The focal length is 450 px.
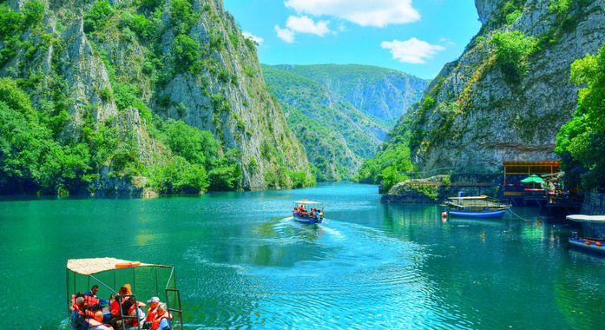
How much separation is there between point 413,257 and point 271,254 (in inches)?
519

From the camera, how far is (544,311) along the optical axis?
26.0m

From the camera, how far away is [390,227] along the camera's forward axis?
6056 centimetres

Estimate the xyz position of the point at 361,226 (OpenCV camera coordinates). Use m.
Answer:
(8.13, 8.44, 61.76)

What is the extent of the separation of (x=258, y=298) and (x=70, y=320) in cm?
1082

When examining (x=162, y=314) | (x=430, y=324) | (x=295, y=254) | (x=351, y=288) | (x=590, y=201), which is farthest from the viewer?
(x=590, y=201)

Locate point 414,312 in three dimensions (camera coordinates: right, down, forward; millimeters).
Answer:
(6554, 8617, 26214)

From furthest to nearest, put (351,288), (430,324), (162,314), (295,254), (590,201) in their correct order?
(590,201), (295,254), (351,288), (430,324), (162,314)

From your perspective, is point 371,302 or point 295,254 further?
point 295,254

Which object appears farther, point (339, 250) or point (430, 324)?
point (339, 250)

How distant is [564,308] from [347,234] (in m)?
30.1

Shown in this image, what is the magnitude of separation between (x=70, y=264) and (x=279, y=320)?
11.4 meters

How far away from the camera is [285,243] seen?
47815mm

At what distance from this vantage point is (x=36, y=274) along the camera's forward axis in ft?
108

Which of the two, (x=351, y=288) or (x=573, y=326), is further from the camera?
(x=351, y=288)

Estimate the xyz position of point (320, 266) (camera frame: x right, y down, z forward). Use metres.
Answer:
(1.52, 8.43, 37.27)

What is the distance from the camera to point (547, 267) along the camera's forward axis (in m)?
36.3

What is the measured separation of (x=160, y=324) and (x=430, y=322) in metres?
14.3

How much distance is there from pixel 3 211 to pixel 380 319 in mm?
67839

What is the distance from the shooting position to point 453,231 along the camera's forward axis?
5802 cm

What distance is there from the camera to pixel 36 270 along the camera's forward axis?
1337 inches

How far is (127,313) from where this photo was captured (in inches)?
810

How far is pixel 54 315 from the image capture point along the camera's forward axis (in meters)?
24.8
